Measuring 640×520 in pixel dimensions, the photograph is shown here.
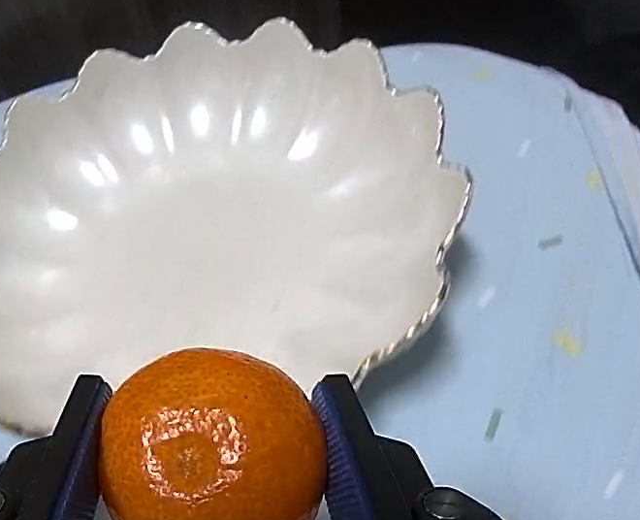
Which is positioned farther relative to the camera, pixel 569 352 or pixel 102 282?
pixel 102 282

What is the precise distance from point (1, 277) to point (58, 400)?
9.1cm

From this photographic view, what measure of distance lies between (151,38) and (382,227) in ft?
1.395

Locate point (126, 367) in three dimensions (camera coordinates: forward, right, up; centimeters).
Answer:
(28.7, -9.6, -5.5)

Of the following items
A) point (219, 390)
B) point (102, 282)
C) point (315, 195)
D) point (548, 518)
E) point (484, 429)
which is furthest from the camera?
point (315, 195)

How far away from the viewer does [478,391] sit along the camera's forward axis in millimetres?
271

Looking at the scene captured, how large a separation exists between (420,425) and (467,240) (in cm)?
11.1

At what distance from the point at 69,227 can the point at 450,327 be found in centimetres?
23.2

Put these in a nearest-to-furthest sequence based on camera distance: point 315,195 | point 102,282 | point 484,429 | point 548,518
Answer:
1. point 548,518
2. point 484,429
3. point 102,282
4. point 315,195

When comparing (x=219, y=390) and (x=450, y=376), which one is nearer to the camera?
(x=219, y=390)

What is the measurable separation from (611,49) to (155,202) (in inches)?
14.51

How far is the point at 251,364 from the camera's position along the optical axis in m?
0.109

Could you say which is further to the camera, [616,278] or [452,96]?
[452,96]

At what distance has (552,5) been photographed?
43.6 centimetres

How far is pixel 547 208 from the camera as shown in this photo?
330 mm

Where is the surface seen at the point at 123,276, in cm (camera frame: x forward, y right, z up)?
(32.3, -11.0, -1.0)

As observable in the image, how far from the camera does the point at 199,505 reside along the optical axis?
0.297 ft

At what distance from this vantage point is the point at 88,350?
0.294 meters

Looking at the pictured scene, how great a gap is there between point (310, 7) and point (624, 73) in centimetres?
42.4

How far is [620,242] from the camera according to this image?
30.8 cm

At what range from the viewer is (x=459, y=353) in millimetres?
285

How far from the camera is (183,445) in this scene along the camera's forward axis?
93mm

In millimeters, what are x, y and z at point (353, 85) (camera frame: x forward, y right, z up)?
(337, 21, 100)
